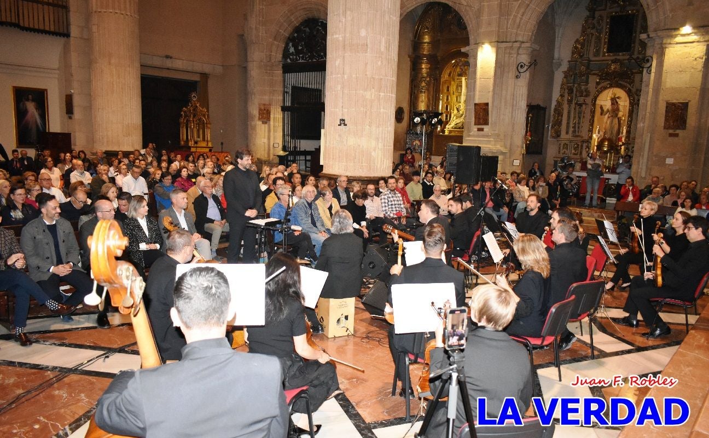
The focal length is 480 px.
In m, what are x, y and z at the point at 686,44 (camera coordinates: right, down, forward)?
(8.34, -4.39, 11.99)

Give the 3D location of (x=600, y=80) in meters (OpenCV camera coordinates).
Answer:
(8.94, -5.02, 17.38)

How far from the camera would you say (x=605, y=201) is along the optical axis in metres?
15.7

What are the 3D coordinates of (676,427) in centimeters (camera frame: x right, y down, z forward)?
(232, 150, 343)

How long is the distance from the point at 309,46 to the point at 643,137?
11957 millimetres

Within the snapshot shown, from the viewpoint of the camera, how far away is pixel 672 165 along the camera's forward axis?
12.5 meters

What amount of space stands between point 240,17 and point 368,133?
14284 mm

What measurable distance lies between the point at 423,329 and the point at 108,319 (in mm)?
3891

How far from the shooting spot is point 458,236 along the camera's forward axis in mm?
7301

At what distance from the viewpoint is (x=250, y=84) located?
18938 mm

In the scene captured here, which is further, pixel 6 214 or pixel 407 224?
pixel 407 224

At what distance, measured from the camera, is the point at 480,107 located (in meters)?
14.7

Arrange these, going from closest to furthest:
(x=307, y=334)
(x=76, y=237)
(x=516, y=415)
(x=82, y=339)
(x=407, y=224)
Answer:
(x=516, y=415) < (x=307, y=334) < (x=82, y=339) < (x=76, y=237) < (x=407, y=224)

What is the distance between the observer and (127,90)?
15.3 metres

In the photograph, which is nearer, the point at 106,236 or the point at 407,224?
the point at 106,236

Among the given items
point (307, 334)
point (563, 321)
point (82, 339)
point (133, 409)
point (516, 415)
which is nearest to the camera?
point (133, 409)

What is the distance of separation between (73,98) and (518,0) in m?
14.6

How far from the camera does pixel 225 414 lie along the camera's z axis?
1.54 m

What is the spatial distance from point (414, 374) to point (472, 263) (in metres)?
4.03

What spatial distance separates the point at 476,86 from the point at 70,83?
1345 cm

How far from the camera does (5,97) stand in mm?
15156

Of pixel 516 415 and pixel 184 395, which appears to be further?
pixel 516 415

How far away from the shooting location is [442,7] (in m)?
18.3
